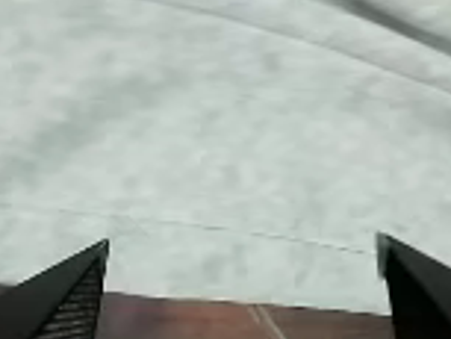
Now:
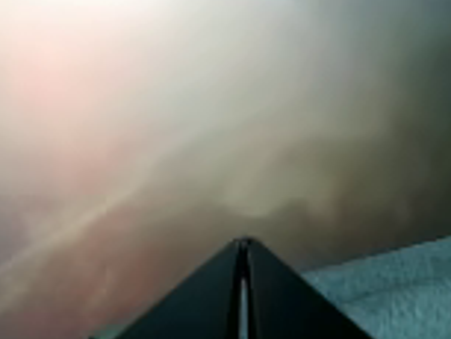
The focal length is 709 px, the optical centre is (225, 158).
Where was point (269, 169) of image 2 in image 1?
out of view
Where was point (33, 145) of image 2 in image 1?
out of view
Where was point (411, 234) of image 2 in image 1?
out of view
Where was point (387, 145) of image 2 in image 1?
out of view
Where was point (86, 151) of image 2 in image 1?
out of view
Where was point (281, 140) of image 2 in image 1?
out of view
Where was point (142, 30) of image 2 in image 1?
out of view
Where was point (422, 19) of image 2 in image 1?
out of view
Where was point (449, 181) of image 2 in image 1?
out of view
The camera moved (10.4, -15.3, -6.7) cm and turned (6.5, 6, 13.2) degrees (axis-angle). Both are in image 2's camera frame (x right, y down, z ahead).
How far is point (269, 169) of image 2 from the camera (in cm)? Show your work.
Same point in image 1: out of view, so can't triangulate
Depth ~ 42.1 cm
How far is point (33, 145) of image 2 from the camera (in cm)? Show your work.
Same point in image 1: out of view, so can't triangulate
Depth ~ 36.8 cm
